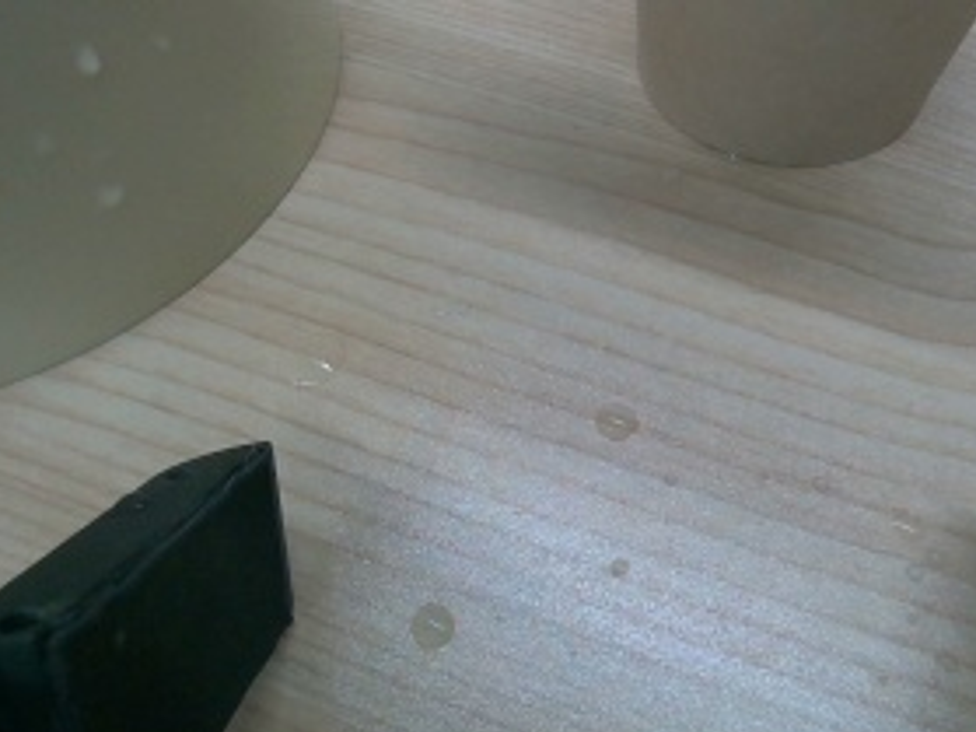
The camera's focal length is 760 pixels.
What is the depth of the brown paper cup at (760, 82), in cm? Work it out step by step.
Real span ≈ 4.7 cm
Endpoints: (645, 82), (935, 82)
Span in the image = 935 - 645 = 290 px
Distance from the camera = focal length × real span / span in the image = 760 × 4.7 / 290 = 12.3 cm
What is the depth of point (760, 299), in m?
0.12
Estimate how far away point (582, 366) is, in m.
0.11
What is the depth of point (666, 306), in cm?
11.8
